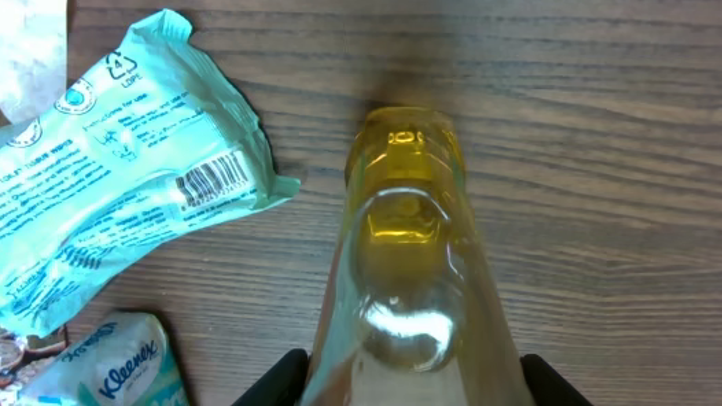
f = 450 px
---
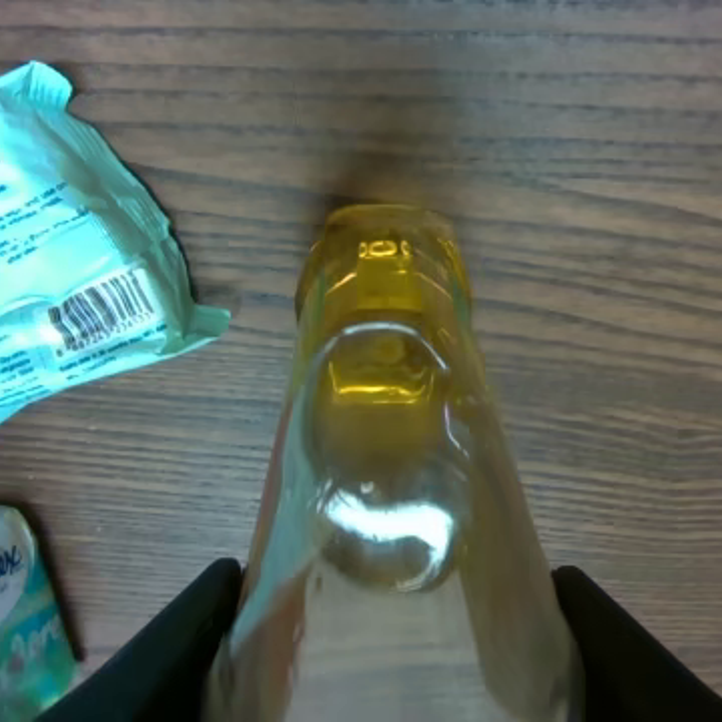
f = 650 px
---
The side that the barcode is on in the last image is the left.
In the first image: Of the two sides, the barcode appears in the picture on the left.
